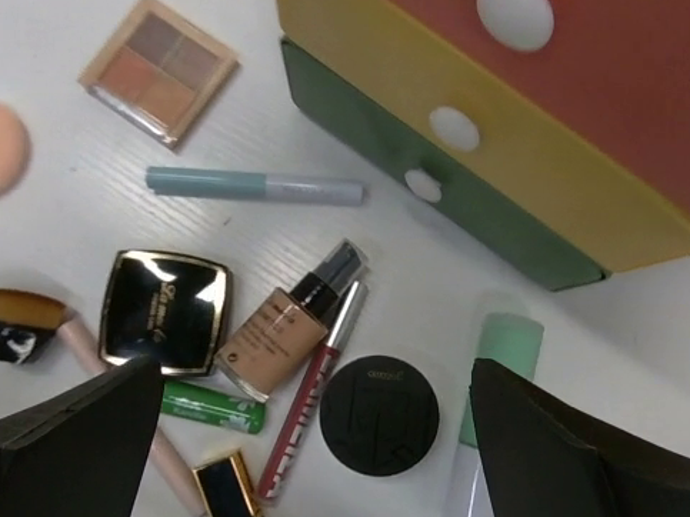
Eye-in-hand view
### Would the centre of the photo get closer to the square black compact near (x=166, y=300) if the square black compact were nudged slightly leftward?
no

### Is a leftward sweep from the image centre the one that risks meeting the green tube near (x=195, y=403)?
yes

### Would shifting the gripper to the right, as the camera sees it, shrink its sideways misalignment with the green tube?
no

